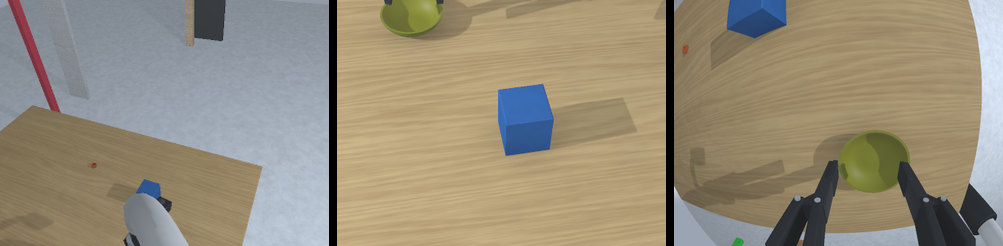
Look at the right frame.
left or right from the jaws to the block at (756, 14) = left
